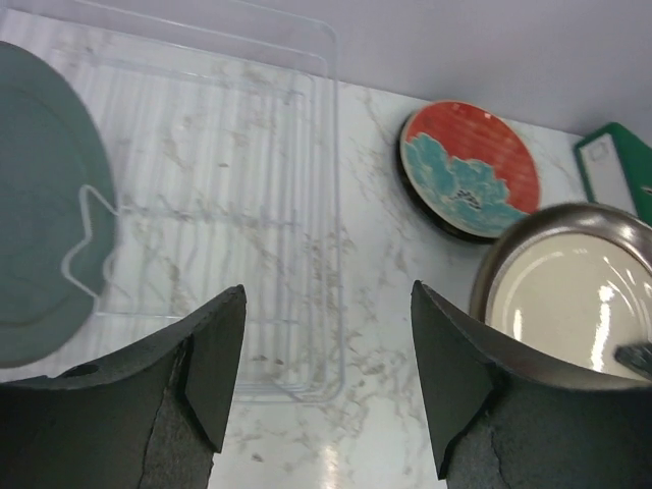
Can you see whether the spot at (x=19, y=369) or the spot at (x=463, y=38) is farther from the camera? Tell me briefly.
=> Looks like the spot at (x=463, y=38).
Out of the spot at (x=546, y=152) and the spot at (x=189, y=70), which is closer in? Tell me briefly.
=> The spot at (x=189, y=70) is the nearer one.
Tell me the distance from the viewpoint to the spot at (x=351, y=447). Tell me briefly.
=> The spot at (x=351, y=447) sits about 403 millimeters away.
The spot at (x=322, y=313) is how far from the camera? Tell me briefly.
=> That's 446 millimeters.
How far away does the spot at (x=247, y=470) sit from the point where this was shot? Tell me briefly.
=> About 369 millimeters.
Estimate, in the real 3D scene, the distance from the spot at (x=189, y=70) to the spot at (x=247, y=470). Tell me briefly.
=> 470 millimeters
